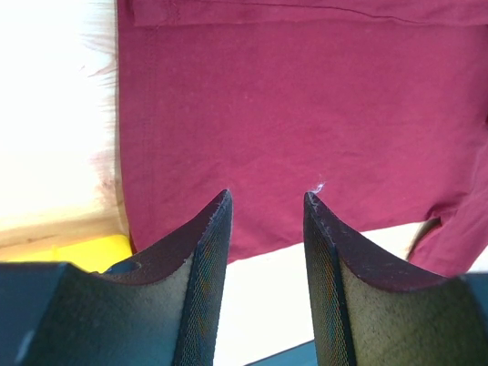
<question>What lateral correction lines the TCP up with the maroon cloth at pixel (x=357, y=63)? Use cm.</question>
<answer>My estimate is 7.7 cm right.</answer>
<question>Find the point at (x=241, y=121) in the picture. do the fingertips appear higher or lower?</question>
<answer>The fingertips are lower in the picture.</answer>
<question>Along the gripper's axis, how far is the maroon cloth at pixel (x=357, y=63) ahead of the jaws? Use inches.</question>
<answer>The maroon cloth at pixel (x=357, y=63): 7.0 in.</answer>
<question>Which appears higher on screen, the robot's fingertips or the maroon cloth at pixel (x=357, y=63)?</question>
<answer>The maroon cloth at pixel (x=357, y=63) is higher in the picture.</answer>
